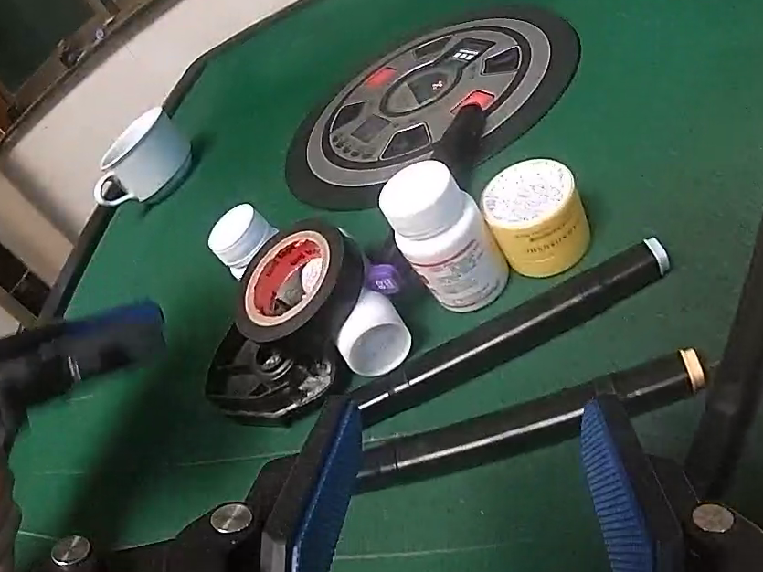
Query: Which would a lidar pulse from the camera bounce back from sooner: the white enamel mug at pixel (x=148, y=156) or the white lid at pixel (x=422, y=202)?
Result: The white lid
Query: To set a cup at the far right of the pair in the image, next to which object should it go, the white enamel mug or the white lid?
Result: The white lid
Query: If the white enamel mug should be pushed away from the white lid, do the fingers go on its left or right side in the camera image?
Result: Right
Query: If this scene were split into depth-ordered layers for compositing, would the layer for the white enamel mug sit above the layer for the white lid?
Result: No
